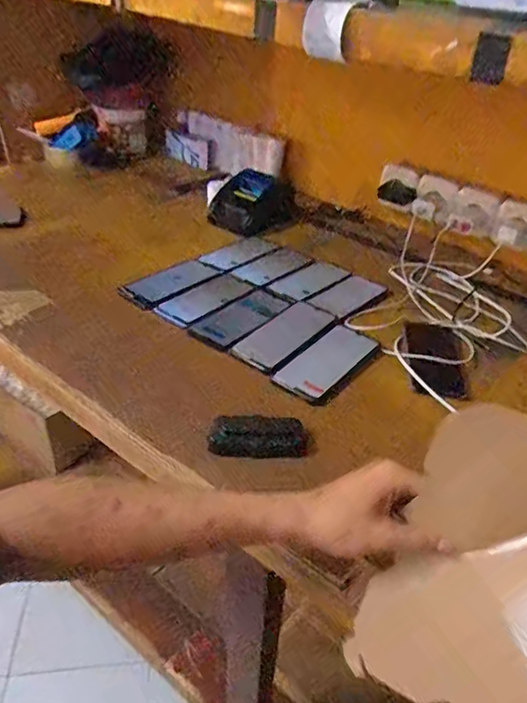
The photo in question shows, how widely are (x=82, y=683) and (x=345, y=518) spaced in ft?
3.248

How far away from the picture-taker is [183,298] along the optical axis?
2.745 ft

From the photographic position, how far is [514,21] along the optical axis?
2.030ft

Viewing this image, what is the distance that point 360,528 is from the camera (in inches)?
15.55

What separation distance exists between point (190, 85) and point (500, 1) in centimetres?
79.5

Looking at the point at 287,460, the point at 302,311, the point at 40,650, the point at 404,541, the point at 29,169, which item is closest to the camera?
the point at 404,541

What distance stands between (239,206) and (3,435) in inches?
32.20

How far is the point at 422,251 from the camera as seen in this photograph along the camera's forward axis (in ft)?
3.467

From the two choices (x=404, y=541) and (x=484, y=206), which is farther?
(x=484, y=206)

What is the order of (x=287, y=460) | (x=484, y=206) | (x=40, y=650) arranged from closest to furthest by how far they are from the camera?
(x=287, y=460)
(x=484, y=206)
(x=40, y=650)

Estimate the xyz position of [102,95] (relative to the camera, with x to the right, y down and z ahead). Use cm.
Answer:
(-34.9, -55.3, 120.8)

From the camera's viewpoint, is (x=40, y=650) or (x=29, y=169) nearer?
(x=40, y=650)

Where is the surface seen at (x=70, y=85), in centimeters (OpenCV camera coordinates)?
(-41.2, -56.8, 119.9)

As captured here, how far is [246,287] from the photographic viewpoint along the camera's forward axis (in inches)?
34.54

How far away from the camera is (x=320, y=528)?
1.294ft

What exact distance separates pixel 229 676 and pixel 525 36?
107.2 centimetres

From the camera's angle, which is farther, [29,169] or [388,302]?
[29,169]

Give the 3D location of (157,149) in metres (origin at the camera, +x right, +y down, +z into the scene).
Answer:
(-0.272, -0.519, 1.422)

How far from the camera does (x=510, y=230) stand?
3.023 ft

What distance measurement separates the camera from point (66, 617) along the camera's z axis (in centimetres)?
115.1

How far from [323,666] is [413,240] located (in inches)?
32.47

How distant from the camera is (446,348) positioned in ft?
2.538

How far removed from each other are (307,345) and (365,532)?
0.385 m
